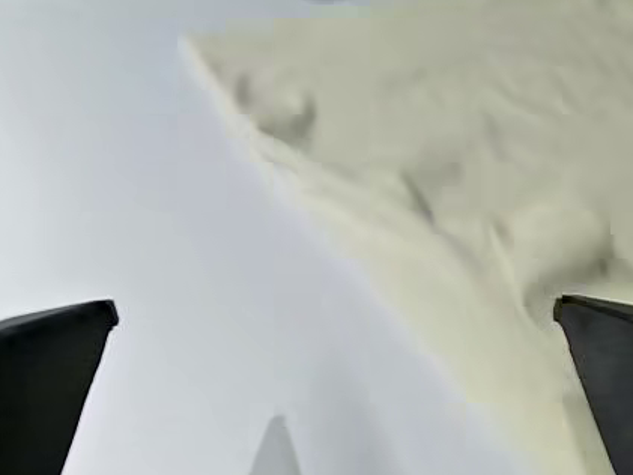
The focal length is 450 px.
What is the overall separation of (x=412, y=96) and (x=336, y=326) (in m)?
0.171

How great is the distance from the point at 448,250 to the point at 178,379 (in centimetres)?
12.0

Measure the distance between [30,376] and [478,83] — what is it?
0.940 feet

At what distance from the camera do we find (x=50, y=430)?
0.081 meters

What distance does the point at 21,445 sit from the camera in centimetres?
7.3

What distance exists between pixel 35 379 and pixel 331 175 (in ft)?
0.577

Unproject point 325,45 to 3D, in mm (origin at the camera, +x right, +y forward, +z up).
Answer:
(8, 344, 132)

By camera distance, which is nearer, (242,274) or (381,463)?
(381,463)

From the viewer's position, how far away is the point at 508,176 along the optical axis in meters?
0.229

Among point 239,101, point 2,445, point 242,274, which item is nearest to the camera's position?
point 2,445

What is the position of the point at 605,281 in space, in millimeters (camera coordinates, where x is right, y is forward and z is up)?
(120, 177, -18)

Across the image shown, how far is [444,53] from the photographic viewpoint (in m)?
0.322

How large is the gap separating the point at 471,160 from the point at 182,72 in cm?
20.0

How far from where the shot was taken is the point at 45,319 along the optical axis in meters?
0.084

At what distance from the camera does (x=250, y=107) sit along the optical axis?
28.9 centimetres

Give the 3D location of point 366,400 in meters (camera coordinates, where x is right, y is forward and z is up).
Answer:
(0.017, 0.151, -0.057)

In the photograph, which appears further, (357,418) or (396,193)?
(396,193)

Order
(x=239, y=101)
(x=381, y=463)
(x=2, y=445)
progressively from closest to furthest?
1. (x=2, y=445)
2. (x=381, y=463)
3. (x=239, y=101)

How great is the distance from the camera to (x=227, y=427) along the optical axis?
15.0 cm

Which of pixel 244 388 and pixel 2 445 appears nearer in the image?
pixel 2 445

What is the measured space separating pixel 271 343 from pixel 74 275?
0.096 meters

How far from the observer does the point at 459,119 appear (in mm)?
265

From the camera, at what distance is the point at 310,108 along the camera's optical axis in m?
0.286
